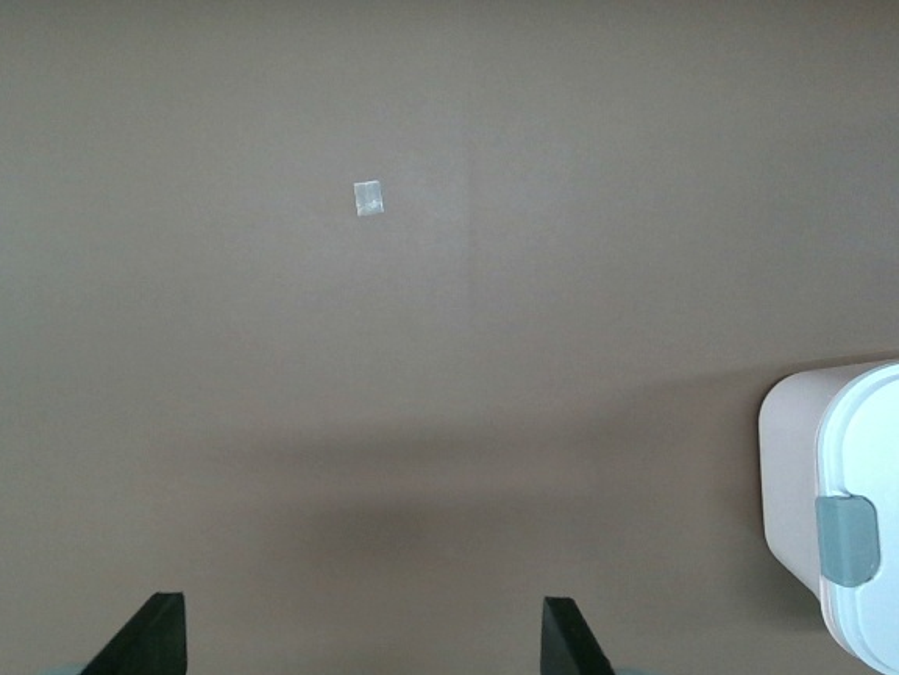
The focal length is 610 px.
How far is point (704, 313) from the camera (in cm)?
56.1
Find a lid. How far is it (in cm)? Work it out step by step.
Position in the image: (859, 433)
Edges: (857, 378), (857, 655)
Span in pixels = 655 - 378 = 277 px
Actual span ≈ 20.9 cm
Depth = focal length × actual span / span in pixels = 610 × 20.9 / 277 = 46.0 cm
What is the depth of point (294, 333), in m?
0.576
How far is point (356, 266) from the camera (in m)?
0.563
